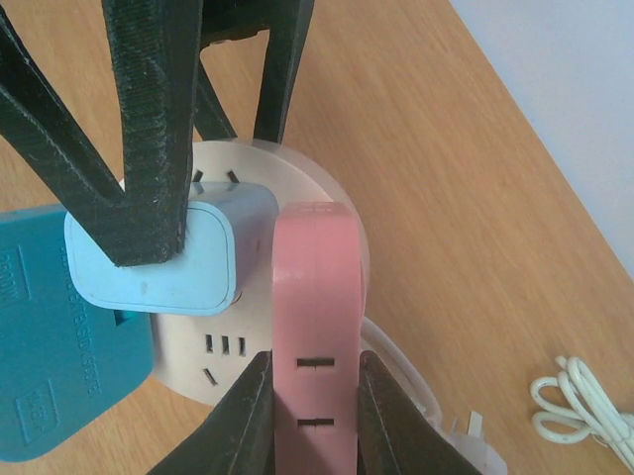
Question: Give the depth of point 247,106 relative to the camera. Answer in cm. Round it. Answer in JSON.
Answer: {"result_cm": 34}

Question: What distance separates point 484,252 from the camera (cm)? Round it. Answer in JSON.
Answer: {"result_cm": 38}

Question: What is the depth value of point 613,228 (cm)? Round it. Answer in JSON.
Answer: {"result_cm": 45}

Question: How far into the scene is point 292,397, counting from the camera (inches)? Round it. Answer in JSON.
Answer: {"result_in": 3}

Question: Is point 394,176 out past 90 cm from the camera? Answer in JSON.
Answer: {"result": false}

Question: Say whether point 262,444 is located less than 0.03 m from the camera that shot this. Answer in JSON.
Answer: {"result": false}

